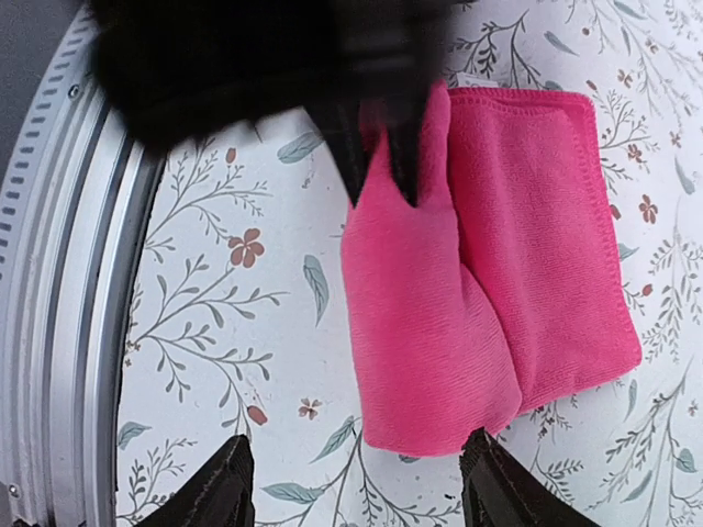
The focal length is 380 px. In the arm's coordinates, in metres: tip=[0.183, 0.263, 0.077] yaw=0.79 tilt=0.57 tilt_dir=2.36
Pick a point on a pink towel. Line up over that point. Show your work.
Pink towel: pixel (489, 315)
Going straight down, the gripper lands at: (357, 419)
Error right in the picture ≈ 0.050 m
Error up in the picture ≈ 0.035 m
Picture right, in the arm's axes = (cos(yaw), sin(yaw)) = (cos(0.79), sin(0.79)) = (0.704, 0.710)
Picture up, in the arm's axes = (-sin(yaw), cos(yaw)) = (-0.710, 0.704)
Move = error right × picture right + error up × picture up = 0.050 × (0.704, 0.710) + 0.035 × (-0.710, 0.704) = (0.010, 0.060) m
New position = tip + move = (0.183, 0.263) + (0.010, 0.060) = (0.193, 0.323) m
Length of the move = √(0.010² + 0.060²) = 0.061 m
Lined up already (within 0.02 m)? 0.061 ≥ 0.02, so no
